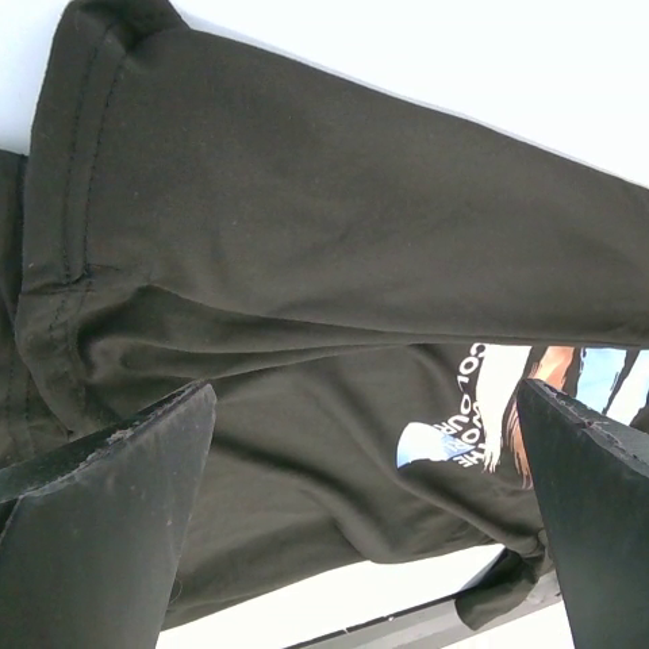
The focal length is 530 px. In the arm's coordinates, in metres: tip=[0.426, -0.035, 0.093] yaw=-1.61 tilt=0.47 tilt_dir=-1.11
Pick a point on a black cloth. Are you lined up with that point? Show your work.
Black cloth: pixel (227, 215)
Spot straight below the gripper: (290, 273)
Error right in the image ≈ -0.019 m
Error up in the image ≈ 0.028 m
Image right, in the arm's axes = (cos(yaw), sin(yaw)) = (cos(-1.61), sin(-1.61)) = (-0.039, -0.999)
Image up, in the arm's axes = (-sin(yaw), cos(yaw)) = (0.999, -0.039)
Move = error right * image right + error up * image up = -0.019 * (-0.039, -0.999) + 0.028 * (0.999, -0.039) = (0.029, 0.018) m
New position = tip + move = (0.426, -0.035) + (0.029, 0.018) = (0.455, -0.017) m
Distance to move = sqrt(0.029^2 + 0.018^2) = 0.034 m
Lined up (within 0.02 m)? 0.034 >= 0.02, so no
